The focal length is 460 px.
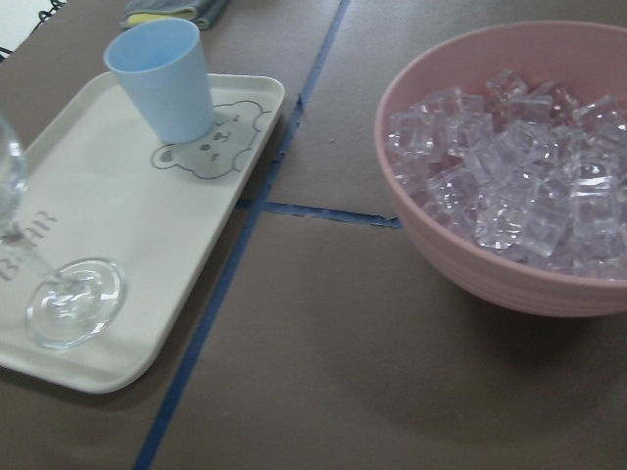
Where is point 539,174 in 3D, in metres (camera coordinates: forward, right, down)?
(0.268, 0.133, -0.037)

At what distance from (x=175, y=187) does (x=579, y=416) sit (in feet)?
1.06

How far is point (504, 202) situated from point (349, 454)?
16.4 centimetres

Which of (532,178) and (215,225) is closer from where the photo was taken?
(532,178)

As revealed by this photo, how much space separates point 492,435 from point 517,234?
108 mm

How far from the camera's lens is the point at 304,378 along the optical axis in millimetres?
274

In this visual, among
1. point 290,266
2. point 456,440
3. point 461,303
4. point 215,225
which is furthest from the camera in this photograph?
point 215,225

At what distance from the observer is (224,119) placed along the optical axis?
42.6 cm

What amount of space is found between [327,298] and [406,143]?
0.11m

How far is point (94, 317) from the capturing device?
1.029ft

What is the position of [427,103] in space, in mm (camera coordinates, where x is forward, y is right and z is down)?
(293, 73, -86)

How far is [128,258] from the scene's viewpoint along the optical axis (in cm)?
34.4

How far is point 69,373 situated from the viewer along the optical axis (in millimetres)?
289

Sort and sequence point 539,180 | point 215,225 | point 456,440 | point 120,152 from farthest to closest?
point 120,152
point 215,225
point 539,180
point 456,440

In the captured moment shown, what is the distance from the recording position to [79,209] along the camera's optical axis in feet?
1.25

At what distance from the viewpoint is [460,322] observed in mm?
282

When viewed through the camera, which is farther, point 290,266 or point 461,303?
point 290,266

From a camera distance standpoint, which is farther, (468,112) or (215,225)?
(215,225)

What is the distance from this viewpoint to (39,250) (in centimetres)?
36.0

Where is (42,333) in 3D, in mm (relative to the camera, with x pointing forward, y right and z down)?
(312, -186, 66)

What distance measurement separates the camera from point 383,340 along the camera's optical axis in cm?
28.2

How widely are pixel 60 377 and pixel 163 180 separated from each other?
174mm

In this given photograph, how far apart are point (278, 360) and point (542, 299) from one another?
154 millimetres
